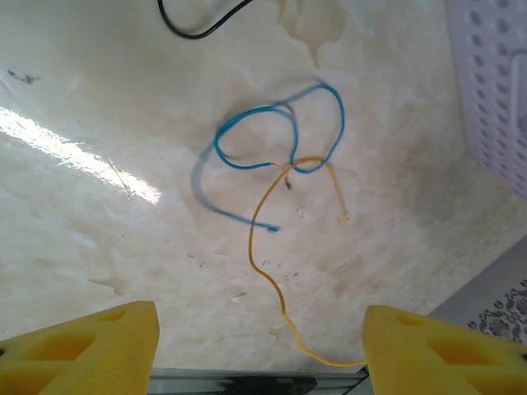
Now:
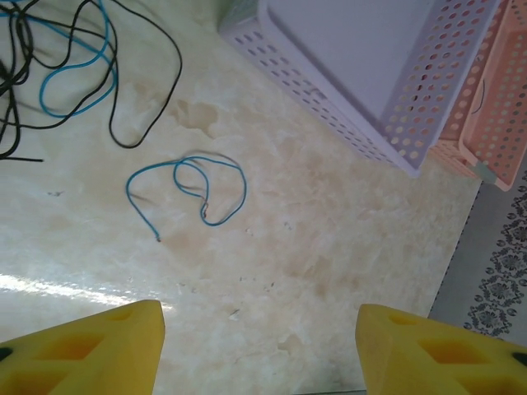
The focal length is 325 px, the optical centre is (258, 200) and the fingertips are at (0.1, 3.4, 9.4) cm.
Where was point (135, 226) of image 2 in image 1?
[150, 168]
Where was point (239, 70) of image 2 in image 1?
out of view
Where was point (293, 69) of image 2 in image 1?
out of view
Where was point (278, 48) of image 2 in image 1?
out of view
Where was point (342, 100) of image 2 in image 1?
out of view
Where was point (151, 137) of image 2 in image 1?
[228, 30]
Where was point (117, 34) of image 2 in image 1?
out of view
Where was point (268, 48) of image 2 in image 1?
out of view
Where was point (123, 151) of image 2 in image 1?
[171, 39]
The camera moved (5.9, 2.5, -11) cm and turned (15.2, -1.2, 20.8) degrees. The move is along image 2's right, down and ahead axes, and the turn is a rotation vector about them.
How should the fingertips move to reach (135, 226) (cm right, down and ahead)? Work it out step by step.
Match in image 1: (150, 168)
Lens distortion: small
Corrected for the turn = (150, 168) rotated by (-15.2, 1.2, -20.8) degrees = (166, 293)
Parallax in y = 293 - 226 = 67 px
Pixels from centre = 293 - 200 = 93 px
Depth = (focal length * move down - pixels from centre * move ahead) / parallax = (325 * 2.5 - 93 * (-11)) / 67 = (812.5 - (-1023)) / 67 = 1835.5 / 67 = 27.4 cm
Right of the camera = (x - centre x) * depth / focal length = (135 - 258) * 27.4 / 325 = -10.4 cm
Down from the camera = (y - centre y) * depth / focal length = (226 - 200) * 27.4 / 325 = 2.2 cm
Offset = (right, down, depth) - fingertips = (-10.4, 2.2, 27.4) - (0.1, 3.4, 9.4) = (-10.5, -1.2, 18.0) cm
Would the fingertips close on that exact spot? no
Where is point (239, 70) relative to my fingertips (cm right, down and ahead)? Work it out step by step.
Match in image 1: out of view, so can't triangulate
Depth by eye ~ 29.7 cm
Right of the camera = (x - centre x) * depth / focal length = (239 - 258) * 29.7 / 325 = -1.7 cm
Down from the camera = (y - centre y) * depth / focal length = (70 - 200) * 29.7 / 325 = -11.9 cm
Offset = (right, down, depth) - fingertips = (-1.7, -11.9, 29.7) - (0.1, 3.4, 9.4) = (-1.8, -15.3, 20.3) cm
Would the fingertips close on that exact spot? no
